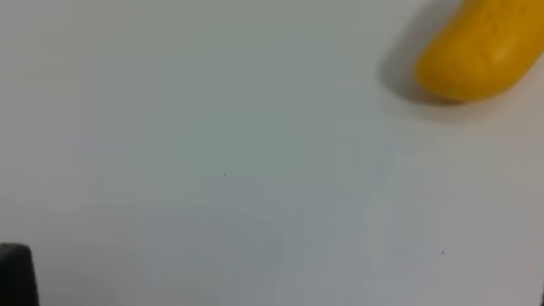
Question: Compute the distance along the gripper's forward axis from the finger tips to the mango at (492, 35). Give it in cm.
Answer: 27.4 cm ahead.

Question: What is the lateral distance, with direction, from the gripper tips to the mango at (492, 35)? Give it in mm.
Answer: I'd say 134 mm to the right.

